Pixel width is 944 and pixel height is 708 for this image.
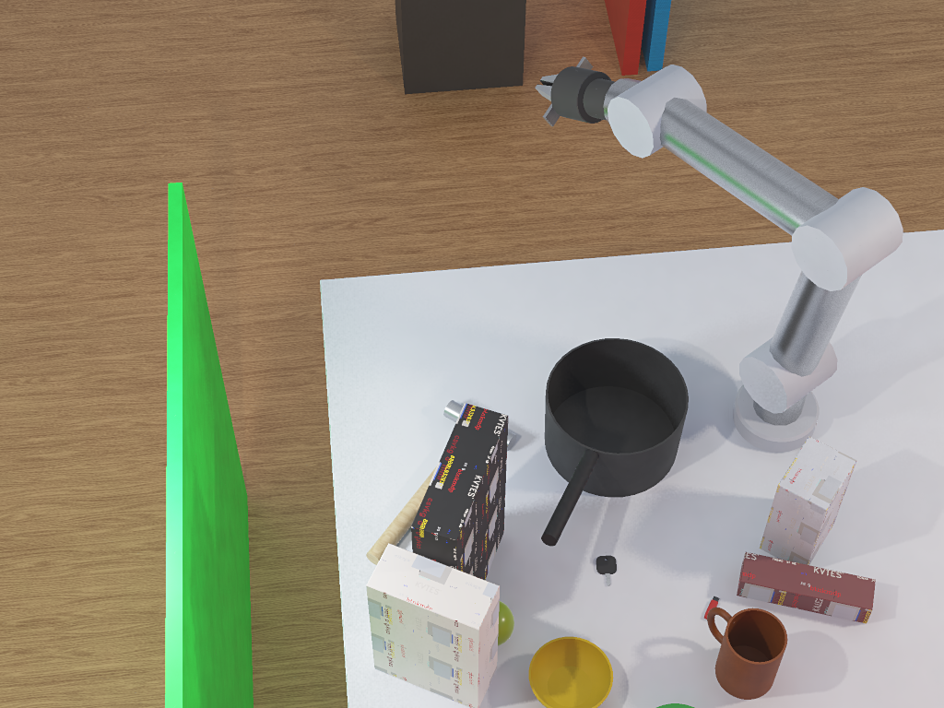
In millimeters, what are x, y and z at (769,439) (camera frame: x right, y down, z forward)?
(426, 122, 2308)

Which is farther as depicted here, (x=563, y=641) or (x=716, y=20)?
(x=716, y=20)

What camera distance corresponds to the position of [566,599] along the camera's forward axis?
219.0 centimetres

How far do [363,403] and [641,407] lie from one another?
1.345 ft

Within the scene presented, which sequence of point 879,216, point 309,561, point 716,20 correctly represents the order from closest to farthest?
point 879,216 → point 309,561 → point 716,20

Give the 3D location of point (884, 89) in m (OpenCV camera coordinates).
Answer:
(0.943, -0.603, 3.678)

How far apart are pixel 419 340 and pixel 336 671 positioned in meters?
0.699

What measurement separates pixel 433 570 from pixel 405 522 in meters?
0.284

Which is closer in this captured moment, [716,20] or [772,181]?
[772,181]

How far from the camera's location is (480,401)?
7.824 feet

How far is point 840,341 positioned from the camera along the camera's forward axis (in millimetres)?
2453

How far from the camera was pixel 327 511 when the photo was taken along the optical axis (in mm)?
3009

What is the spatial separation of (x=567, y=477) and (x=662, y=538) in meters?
0.160

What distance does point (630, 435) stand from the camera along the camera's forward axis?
2.345 m

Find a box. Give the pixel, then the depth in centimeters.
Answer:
(807, 587), 215.7 centimeters

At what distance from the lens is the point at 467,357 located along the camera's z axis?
95.79 inches

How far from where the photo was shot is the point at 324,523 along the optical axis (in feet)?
9.822

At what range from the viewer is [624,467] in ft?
7.286
